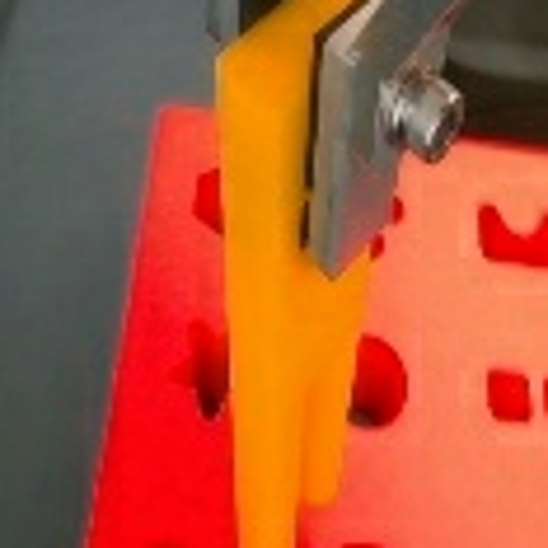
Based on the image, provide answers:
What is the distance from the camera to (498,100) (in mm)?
404

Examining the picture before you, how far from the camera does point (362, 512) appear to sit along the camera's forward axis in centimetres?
29.0

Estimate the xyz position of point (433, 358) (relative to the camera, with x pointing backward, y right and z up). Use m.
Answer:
(-0.324, 0.070, -0.028)

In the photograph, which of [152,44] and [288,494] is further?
[152,44]

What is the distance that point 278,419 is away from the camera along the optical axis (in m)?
0.176

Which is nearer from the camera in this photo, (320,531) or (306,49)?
(306,49)

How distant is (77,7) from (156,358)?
9.61 inches

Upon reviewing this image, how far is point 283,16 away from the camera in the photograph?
128 mm

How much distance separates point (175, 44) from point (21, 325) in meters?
0.176

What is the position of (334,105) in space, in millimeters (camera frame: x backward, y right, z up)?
(-113, 9, 19)

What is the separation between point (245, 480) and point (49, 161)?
27.8 cm

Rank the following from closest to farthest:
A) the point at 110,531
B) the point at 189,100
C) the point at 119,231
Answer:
the point at 110,531
the point at 119,231
the point at 189,100

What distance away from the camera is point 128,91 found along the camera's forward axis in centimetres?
45.4

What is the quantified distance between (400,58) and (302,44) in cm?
2.3

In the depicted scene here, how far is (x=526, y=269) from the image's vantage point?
34.9cm

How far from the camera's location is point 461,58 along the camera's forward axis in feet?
1.297

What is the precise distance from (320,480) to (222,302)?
0.105 metres

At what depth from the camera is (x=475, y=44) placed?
0.478 metres

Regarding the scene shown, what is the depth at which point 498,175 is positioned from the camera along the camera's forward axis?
374 mm

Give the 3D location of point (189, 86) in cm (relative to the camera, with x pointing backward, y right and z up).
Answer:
(-45.9, -5.2, 8.6)

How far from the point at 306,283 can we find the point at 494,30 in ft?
1.209

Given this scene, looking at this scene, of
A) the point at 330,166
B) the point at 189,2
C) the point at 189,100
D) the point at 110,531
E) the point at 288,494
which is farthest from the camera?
the point at 189,2

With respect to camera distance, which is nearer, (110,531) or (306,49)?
(306,49)
